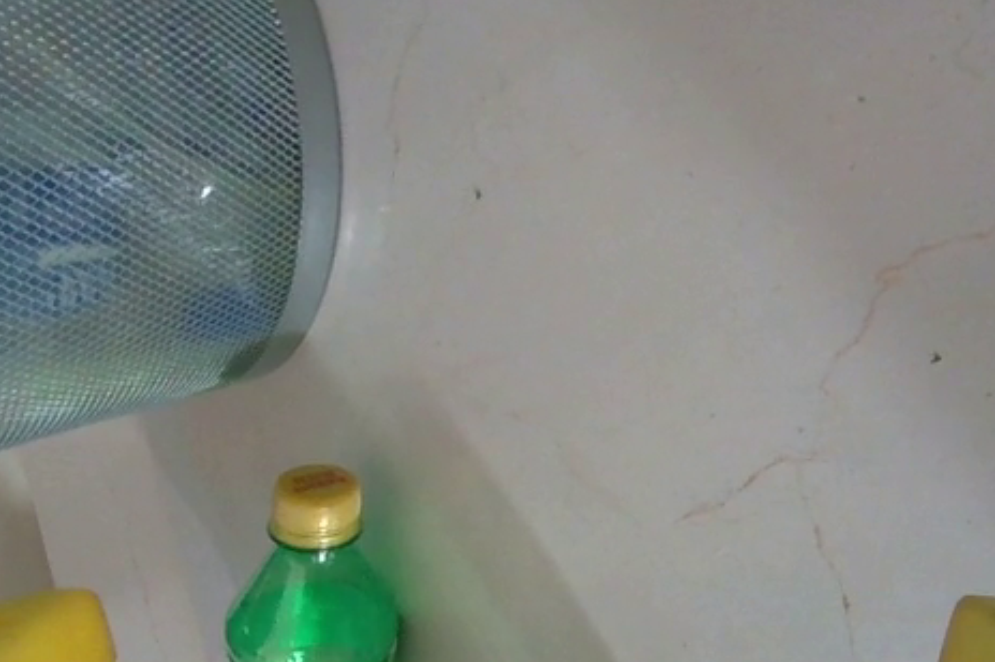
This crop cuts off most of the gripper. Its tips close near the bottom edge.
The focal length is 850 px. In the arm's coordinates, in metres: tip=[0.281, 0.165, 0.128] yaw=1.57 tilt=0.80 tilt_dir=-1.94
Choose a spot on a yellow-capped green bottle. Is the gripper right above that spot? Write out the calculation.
Yellow-capped green bottle: pixel (312, 628)
Where the gripper would land: (911, 414)
Gap right in the image: about -0.171 m
Gap up in the image: about -0.104 m
Image right, in the arm's axes = (cos(yaw), sin(yaw)) = (cos(1.57), sin(1.57)) = (0.001, 1.000)
Image up, in the arm's axes = (-sin(yaw), cos(yaw)) = (-1.000, 0.001)
Move = gap right * image right + gap up * image up = -0.171 * (0.001, 1.000) + (-0.104) * (-1.000, 0.001) = (0.104, -0.171) m
New position = tip + move = (0.281, 0.165) + (0.104, -0.171) = (0.385, -0.006) m
Distance to move = sqrt(0.104^2 + (-0.171)^2) = 0.200 m
Lined up (within 0.02 m)? 0.200 >= 0.02, so no
